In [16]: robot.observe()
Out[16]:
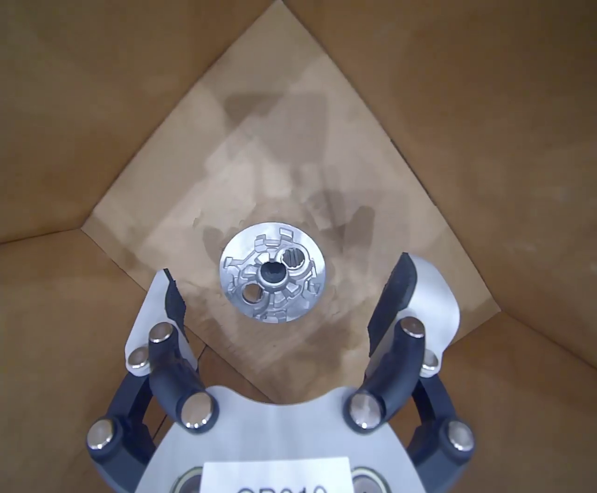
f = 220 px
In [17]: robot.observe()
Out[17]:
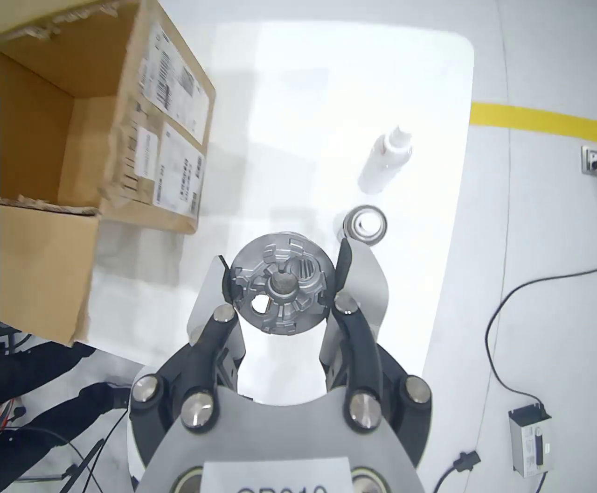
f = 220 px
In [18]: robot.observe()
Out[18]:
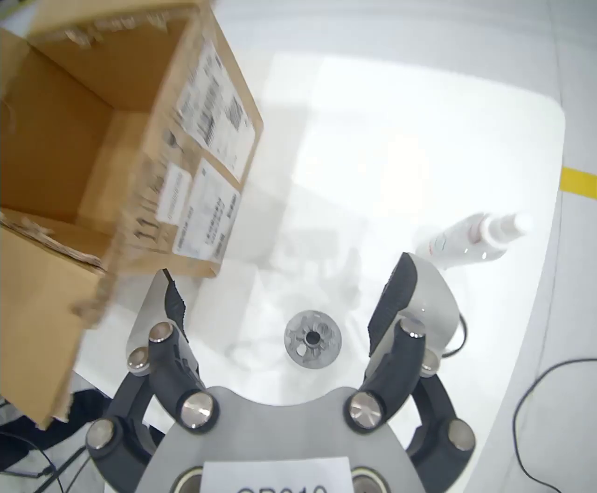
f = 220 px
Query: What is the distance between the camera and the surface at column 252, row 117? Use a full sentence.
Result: Seen from the camera, the surface at column 252, row 117 lies at a depth of 29.0 cm.
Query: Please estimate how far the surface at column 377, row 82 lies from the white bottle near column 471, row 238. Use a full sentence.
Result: The straight-line distance between the surface at column 377, row 82 and the white bottle near column 471, row 238 is 25.0 cm.
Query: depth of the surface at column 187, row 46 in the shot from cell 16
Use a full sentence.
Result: The distance between the lens and the surface at column 187, row 46 in the shot from cell 16 is 11.8 cm.
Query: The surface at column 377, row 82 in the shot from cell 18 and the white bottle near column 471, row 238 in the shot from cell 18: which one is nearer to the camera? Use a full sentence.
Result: Looking at the surface at column 377, row 82 in the shot from cell 18 and the white bottle near column 471, row 238 in the shot from cell 18, the camera sits closer to the white bottle near column 471, row 238 in the shot from cell 18.
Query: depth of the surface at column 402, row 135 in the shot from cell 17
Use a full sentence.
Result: From where the picture was taken, the surface at column 402, row 135 in the shot from cell 17 is about 18.9 cm away.
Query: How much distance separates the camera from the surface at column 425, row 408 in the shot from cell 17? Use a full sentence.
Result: The camera depth at the surface at column 425, row 408 in the shot from cell 17 is 6.6 cm.
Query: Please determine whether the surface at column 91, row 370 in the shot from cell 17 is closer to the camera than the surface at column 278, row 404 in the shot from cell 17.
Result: no
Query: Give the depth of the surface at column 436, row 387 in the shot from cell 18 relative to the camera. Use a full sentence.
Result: The distance from the camera to the surface at column 436, row 387 in the shot from cell 18 comes out to 7.5 cm.
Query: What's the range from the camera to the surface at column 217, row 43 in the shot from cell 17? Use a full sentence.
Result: From the lens, the surface at column 217, row 43 in the shot from cell 17 is about 35.3 cm away.
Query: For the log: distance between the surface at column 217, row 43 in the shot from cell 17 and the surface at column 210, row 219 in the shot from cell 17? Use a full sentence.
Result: Between the surface at column 217, row 43 in the shot from cell 17 and the surface at column 210, row 219 in the shot from cell 17, the distance is 29.4 cm.
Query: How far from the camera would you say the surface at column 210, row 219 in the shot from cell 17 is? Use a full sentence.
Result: The surface at column 210, row 219 in the shot from cell 17 is at a depth of 35.6 cm.
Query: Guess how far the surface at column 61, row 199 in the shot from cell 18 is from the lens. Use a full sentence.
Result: Seen from the camera, the surface at column 61, row 199 in the shot from cell 18 lies at a depth of 35.1 cm.
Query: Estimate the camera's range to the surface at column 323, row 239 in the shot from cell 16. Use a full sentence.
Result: The surface at column 323, row 239 in the shot from cell 16 has a depth from the camera of 17.5 cm.
